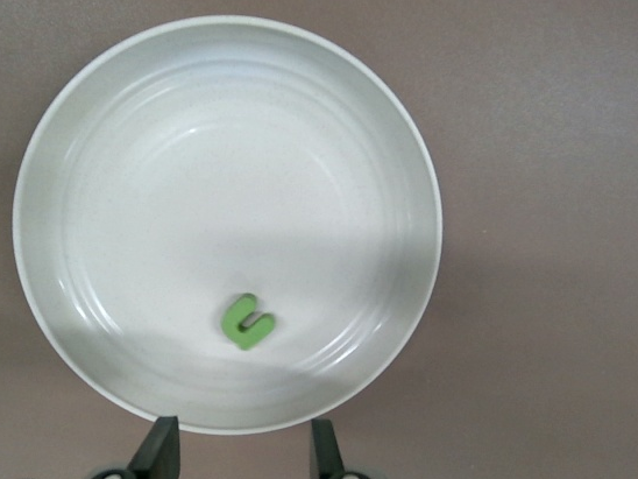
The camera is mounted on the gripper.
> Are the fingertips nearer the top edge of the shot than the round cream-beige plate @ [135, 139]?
No
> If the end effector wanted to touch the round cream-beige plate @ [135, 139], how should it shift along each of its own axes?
Left by 0.054 m, up by 0.119 m and forward by 0.059 m
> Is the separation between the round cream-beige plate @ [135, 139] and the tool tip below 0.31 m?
Yes
